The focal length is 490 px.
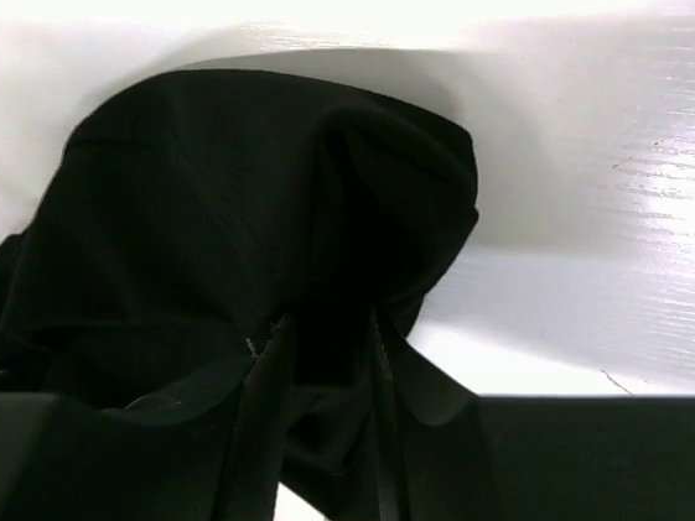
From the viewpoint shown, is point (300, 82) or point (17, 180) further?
point (17, 180)

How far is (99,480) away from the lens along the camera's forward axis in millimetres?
41

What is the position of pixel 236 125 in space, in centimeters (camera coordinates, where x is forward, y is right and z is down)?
(14.3, -3.3, -4.0)

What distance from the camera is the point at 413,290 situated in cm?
14.6

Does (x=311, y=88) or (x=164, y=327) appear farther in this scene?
(x=164, y=327)

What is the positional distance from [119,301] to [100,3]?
0.331 ft

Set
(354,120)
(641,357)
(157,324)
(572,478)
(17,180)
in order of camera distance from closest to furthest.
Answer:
(572,478) < (354,120) < (641,357) < (157,324) < (17,180)

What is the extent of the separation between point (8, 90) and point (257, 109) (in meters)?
0.12

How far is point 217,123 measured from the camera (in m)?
0.14

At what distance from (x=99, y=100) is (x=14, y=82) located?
0.130 ft

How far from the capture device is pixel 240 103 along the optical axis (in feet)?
0.46

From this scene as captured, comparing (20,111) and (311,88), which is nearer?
(311,88)

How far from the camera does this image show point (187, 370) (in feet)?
0.62

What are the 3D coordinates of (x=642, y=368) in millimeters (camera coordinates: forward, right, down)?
(156, 95, 35)

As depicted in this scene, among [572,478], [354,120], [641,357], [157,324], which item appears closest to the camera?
[572,478]

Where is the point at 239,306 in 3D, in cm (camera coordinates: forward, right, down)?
(16.8, -3.7, 1.6)

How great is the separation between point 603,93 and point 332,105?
6.6cm

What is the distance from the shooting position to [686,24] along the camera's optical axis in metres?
0.10

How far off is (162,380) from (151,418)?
143mm

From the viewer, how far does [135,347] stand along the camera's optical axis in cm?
19.2

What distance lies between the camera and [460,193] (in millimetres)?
132

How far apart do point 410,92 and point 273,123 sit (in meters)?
0.04

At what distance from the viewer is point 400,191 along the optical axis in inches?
5.19
